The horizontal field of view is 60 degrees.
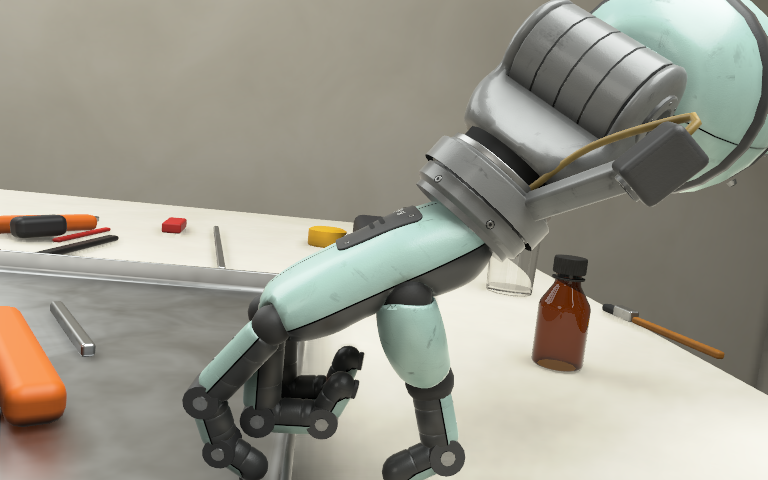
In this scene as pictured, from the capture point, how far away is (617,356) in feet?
2.079

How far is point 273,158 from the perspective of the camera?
2.109 m

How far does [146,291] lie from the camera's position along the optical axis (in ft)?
2.201

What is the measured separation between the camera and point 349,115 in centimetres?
211.2

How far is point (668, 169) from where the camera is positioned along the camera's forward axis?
0.221m

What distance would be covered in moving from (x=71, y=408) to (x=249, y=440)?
106 millimetres

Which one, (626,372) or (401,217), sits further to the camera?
(626,372)

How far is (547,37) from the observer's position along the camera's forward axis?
0.955 ft

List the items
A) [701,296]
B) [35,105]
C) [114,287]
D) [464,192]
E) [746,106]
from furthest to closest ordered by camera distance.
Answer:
[701,296]
[35,105]
[114,287]
[746,106]
[464,192]

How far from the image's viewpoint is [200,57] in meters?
2.050

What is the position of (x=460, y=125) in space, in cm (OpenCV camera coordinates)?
(24.8, -37.1, 214.8)

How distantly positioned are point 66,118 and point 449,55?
1.206 meters

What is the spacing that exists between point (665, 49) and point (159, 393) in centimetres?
34.5

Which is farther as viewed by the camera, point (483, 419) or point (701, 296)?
point (701, 296)

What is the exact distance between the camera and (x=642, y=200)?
227 mm

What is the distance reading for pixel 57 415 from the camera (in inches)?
13.73

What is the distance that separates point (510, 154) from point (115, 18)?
2.039 m

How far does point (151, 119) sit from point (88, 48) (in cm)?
27.6

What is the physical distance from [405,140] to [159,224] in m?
1.069

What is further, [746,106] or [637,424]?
[637,424]

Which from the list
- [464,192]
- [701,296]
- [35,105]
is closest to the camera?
[464,192]

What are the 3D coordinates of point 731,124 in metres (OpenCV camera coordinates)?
(0.173, -0.058, 0.330)

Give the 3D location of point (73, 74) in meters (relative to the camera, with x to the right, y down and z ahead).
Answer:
(-0.947, -0.505, 2.023)
